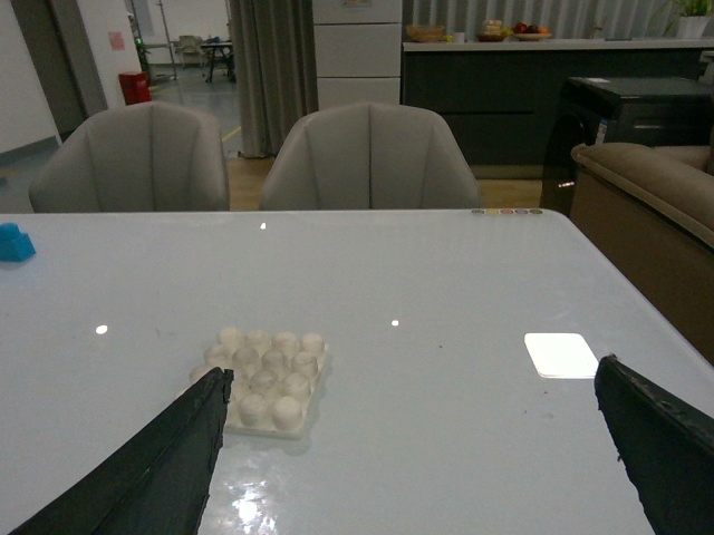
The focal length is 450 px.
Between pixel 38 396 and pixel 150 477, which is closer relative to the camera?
pixel 150 477

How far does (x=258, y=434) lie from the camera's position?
0.410 metres

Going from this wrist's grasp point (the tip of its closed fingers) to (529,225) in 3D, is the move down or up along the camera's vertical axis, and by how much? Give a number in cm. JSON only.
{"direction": "up", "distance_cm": 11.0}

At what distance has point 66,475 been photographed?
0.372 metres

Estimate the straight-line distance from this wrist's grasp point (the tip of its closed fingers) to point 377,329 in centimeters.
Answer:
45.5

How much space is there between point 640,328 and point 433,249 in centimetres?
31.8

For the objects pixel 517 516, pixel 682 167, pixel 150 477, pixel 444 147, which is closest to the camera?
pixel 150 477

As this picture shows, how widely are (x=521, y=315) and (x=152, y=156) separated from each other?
2.815 feet

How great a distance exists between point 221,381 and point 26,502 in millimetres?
384

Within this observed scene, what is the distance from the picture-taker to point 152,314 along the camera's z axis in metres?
0.577

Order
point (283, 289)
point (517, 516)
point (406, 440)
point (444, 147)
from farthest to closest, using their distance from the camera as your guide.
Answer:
point (444, 147)
point (283, 289)
point (406, 440)
point (517, 516)

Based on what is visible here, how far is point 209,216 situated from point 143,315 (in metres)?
0.349

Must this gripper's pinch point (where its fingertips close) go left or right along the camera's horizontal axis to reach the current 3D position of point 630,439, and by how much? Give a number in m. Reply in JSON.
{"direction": "right", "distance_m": 0.046}

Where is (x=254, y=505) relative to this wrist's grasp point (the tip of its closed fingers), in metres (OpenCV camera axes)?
(-0.089, 0.163, 0.250)

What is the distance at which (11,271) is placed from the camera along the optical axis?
26.98 inches

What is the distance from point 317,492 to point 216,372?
12.08 inches

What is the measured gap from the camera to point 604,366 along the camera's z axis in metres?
0.097

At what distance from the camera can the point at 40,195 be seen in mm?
989

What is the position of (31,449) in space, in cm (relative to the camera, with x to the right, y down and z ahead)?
(-29.2, 15.9, 39.5)

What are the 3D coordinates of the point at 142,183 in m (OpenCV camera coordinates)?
(-0.490, -0.204, 1.006)

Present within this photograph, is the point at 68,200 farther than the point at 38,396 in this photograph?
Yes

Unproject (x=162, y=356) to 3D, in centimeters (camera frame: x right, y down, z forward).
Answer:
(-21.9, 9.4, 49.7)

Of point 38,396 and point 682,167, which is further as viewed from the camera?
point 682,167

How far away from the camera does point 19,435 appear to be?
0.408 metres

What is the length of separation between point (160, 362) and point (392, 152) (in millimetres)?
674

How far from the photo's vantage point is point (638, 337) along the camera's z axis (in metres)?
0.534

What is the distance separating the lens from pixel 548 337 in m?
0.535
